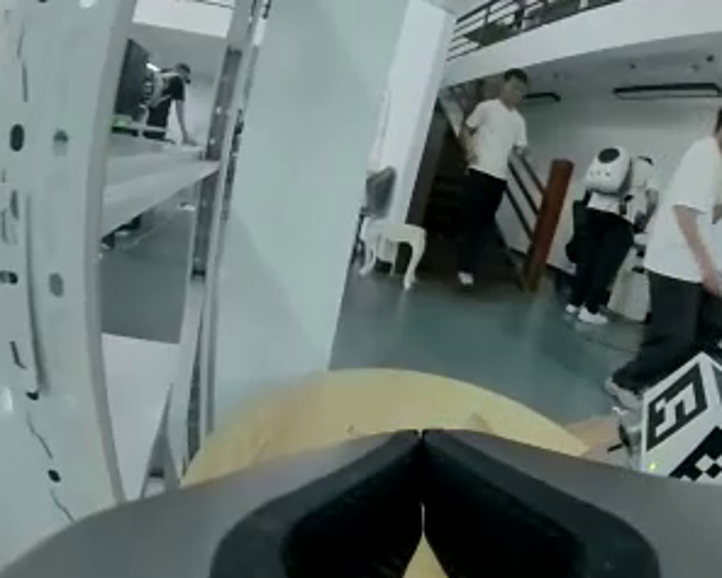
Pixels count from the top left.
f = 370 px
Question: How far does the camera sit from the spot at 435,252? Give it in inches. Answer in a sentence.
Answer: From where the picture was taken, the spot at 435,252 is about 140.5 in away.

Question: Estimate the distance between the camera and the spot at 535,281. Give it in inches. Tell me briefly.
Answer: The spot at 535,281 is at a depth of 132.0 in.

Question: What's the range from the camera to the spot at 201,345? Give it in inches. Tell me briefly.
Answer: The scene depth at the spot at 201,345 is 28.5 in.

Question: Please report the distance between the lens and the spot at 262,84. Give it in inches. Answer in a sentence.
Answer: Along the camera's viewing axis, the spot at 262,84 is 20.9 in out.

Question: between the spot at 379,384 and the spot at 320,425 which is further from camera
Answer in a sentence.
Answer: In terms of distance to the camera, between the spot at 379,384 and the spot at 320,425 the larger belongs to the spot at 379,384.

